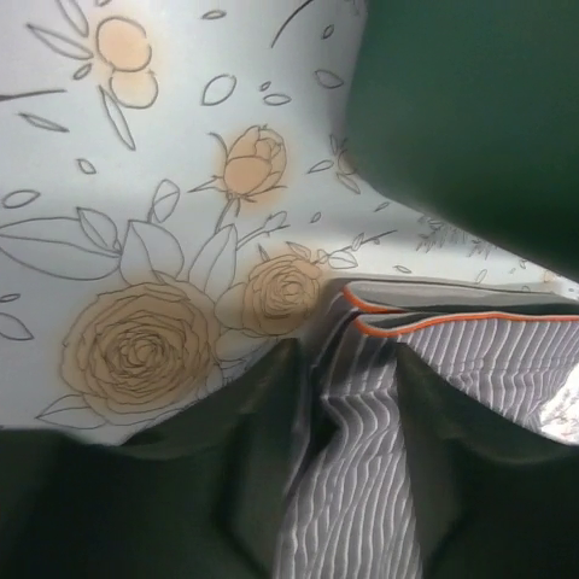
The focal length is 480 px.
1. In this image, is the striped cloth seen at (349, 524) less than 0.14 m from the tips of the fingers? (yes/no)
yes
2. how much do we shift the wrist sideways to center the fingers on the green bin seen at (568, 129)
3.5 cm to the right
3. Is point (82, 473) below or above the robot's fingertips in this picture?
below
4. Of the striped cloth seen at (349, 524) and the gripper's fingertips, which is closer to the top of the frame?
the gripper's fingertips
